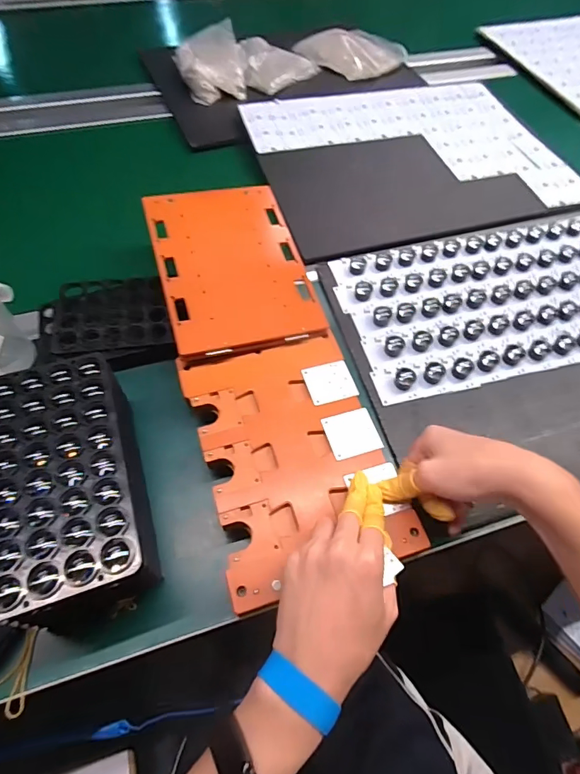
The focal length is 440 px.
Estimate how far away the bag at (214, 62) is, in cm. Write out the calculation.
Edge pixels: (211, 25), (241, 101)
True span: about 14.8 cm
Span in pixels = sqrt((241 - 211)^2 + (101 - 25)^2) = 82 px
Depth = focal length * true span / span in pixels = 440 * 14.8 / 82 = 79.4 cm
